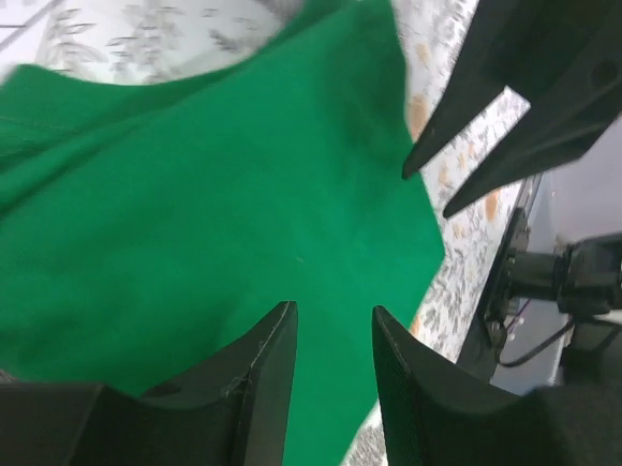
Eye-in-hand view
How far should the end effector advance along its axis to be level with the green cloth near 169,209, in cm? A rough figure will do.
3 cm.
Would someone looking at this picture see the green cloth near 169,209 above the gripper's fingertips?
Yes.
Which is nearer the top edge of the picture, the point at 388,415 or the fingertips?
The fingertips.
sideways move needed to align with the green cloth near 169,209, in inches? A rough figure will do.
Left 2 in.
